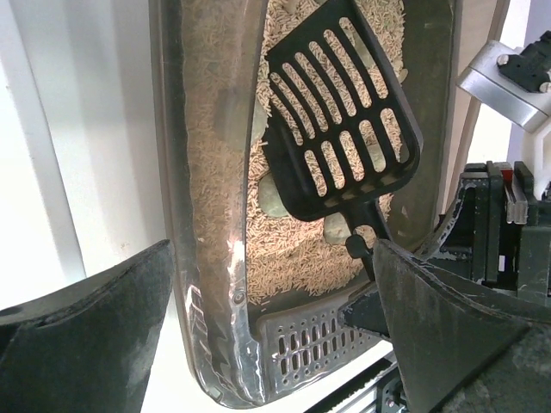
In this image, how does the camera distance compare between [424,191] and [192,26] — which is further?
[424,191]

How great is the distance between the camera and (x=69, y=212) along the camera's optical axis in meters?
0.196

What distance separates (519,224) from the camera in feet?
0.449

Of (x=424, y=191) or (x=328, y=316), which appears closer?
(x=328, y=316)

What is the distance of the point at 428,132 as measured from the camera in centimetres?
31.6

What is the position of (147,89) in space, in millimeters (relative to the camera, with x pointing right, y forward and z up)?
(-82, 208, 74)

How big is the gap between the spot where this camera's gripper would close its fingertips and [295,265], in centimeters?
16.0

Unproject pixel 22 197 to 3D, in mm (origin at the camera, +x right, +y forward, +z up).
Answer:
(-139, 180, 5)

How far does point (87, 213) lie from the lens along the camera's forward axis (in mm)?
202

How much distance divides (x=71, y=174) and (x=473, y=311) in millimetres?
207

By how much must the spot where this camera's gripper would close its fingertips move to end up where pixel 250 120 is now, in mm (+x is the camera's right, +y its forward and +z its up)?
(-10, 3, 58)

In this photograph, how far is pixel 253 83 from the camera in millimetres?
146

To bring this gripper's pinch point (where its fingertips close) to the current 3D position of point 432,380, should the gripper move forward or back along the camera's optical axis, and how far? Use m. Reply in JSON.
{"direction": "back", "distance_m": 0.056}

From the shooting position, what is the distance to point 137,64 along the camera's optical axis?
20.2 centimetres

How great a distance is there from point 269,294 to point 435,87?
9.55 inches

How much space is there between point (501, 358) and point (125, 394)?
101 mm

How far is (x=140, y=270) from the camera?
0.113m

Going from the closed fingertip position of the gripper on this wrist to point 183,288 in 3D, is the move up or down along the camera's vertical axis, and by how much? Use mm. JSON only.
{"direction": "down", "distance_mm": 27}

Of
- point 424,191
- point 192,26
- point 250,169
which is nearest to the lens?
point 192,26

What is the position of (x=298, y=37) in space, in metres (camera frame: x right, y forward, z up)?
(0.012, 0.199, 0.101)

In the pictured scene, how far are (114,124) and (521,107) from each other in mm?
212

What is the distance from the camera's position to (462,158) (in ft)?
0.940

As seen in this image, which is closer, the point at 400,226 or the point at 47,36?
the point at 47,36

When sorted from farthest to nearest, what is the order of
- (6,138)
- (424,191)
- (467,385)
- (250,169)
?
(424,191)
(250,169)
(6,138)
(467,385)

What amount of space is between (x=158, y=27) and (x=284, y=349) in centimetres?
20.6

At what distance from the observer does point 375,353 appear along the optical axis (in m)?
0.441

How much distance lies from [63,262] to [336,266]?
23.4 cm
